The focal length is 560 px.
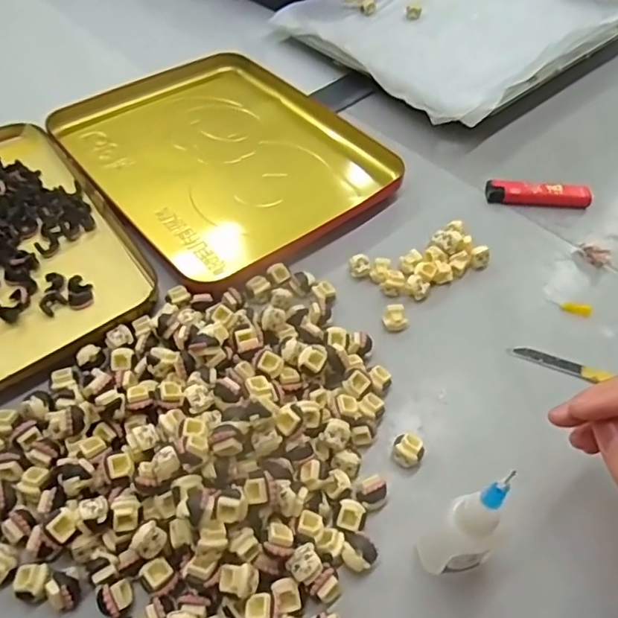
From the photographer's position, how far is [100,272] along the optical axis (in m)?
0.38

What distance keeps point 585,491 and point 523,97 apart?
1.155 ft

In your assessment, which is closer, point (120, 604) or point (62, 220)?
point (120, 604)

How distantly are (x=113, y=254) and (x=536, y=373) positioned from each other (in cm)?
29.1

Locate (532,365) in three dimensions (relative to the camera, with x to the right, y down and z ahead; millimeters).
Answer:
(139, 36, 351)

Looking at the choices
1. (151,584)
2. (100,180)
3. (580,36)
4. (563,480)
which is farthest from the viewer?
(580,36)

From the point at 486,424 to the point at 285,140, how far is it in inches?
11.32

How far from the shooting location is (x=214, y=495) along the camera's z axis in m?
0.26

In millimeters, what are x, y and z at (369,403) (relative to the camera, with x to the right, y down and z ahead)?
(34, 53, 318)

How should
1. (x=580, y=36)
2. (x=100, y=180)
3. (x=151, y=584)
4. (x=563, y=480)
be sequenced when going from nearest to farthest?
(x=151, y=584)
(x=563, y=480)
(x=100, y=180)
(x=580, y=36)

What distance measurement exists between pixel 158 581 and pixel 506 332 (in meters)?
0.25

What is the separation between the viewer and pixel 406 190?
439 millimetres

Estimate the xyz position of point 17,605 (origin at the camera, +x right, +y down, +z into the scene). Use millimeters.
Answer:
(-135, 137, 260)

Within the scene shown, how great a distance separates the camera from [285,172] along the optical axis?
45.5cm

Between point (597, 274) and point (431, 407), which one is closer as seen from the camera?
point (431, 407)

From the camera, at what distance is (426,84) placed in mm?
529

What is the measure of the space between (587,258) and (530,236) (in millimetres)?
42

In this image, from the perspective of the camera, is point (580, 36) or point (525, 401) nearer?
point (525, 401)

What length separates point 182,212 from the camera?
426 millimetres

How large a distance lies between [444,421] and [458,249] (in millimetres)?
129

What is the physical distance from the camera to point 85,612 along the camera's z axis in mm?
261

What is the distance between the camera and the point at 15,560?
266 millimetres

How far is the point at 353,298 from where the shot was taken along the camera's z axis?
0.38 metres
